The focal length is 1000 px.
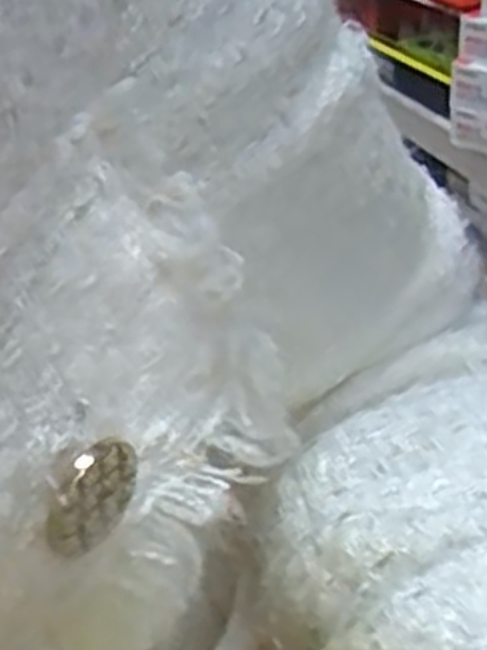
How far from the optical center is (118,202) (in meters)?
0.173

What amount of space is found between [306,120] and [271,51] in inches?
0.75

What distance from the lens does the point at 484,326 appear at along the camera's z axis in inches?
11.22

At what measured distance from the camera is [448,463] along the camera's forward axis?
240 mm

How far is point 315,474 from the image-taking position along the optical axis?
0.255 meters

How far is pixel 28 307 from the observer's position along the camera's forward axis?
0.496 feet

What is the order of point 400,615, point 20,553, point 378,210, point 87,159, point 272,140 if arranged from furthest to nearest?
point 378,210 > point 272,140 > point 400,615 > point 87,159 > point 20,553

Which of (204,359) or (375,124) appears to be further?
(375,124)

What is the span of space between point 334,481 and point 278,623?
0.129 ft

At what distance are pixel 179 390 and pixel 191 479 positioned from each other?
0.016m

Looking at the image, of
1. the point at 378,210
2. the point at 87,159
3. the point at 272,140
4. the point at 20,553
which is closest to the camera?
the point at 20,553

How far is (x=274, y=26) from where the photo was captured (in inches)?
8.70

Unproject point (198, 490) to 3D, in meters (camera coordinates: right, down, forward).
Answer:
(-0.008, 0.029, 0.173)

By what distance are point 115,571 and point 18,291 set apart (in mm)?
49

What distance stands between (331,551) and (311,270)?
0.067 metres

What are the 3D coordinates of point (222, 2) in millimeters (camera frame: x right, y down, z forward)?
(-4, -68, 211)

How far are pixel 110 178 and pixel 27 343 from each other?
3.7 centimetres

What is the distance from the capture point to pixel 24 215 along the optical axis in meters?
0.152

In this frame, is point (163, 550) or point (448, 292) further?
point (448, 292)

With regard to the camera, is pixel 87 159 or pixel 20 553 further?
pixel 87 159

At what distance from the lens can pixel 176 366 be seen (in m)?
0.175

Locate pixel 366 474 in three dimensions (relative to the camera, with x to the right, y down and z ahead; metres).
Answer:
(0.031, 0.037, 0.248)

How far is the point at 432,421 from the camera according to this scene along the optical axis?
0.249 metres
